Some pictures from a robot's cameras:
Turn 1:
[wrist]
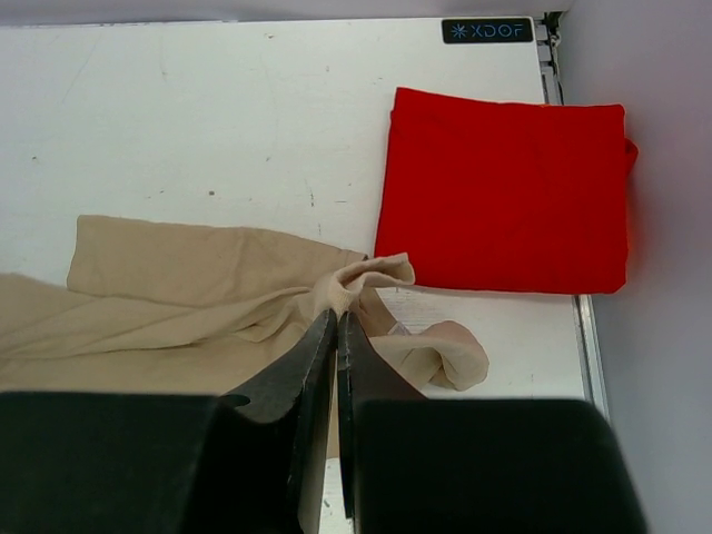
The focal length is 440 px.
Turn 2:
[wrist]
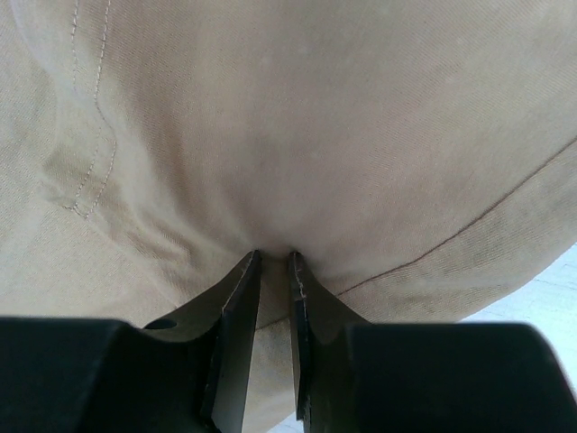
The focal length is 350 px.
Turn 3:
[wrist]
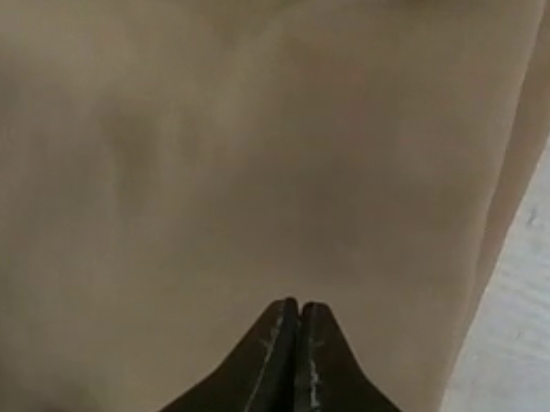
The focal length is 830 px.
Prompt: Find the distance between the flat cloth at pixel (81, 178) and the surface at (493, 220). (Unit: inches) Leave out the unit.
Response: 4.0

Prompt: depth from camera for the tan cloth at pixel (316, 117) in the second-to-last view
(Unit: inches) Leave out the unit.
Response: 4.8

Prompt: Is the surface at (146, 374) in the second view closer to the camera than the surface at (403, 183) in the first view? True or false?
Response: True

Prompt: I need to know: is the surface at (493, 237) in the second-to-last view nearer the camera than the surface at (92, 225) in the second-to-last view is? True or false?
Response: True

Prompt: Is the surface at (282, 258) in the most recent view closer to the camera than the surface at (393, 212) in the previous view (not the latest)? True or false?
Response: False

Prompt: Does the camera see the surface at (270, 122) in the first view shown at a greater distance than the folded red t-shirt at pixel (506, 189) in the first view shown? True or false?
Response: True

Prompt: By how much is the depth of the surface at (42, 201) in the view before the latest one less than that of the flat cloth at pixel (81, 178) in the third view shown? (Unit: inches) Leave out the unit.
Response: 2.1

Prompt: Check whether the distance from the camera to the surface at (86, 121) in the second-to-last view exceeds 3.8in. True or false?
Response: True

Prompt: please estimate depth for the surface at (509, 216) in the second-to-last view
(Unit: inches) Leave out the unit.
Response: 5.2

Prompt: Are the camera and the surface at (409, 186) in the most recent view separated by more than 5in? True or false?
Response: True

